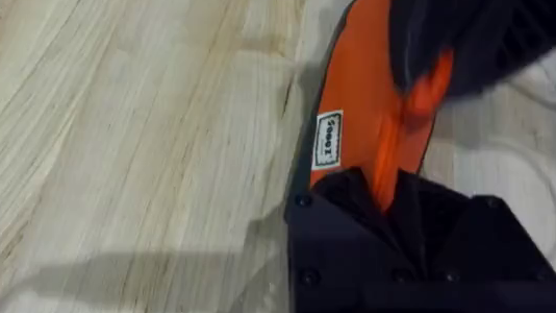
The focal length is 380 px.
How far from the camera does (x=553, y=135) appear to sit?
12.49 inches

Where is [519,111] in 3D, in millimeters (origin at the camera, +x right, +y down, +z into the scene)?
(206, -39, 320)

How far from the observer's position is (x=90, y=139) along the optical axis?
252 mm

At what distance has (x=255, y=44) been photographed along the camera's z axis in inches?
11.82

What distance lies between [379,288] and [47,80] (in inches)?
10.18

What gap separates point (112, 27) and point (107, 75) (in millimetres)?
42

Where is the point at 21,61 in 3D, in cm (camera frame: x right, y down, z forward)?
(-17.8, -6.6, 26.4)

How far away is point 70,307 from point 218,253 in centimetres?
8.6

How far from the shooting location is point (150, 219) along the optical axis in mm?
241

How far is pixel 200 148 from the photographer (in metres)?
0.263

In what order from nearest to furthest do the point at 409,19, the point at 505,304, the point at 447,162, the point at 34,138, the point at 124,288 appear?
the point at 505,304 < the point at 409,19 < the point at 124,288 < the point at 34,138 < the point at 447,162

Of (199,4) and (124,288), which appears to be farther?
(199,4)

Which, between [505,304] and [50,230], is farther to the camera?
[50,230]

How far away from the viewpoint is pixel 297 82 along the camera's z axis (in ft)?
0.964

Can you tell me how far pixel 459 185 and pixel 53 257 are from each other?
0.277 m

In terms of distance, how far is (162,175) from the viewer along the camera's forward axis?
25.2cm

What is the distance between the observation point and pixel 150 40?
0.286 metres

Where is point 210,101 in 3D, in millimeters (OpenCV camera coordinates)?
(-49, -40, 276)

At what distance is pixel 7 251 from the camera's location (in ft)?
0.728

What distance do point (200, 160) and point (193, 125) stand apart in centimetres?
2.6

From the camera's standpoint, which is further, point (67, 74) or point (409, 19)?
point (67, 74)

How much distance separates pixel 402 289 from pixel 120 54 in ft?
0.834

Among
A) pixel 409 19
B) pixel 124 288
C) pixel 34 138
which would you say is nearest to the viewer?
pixel 409 19
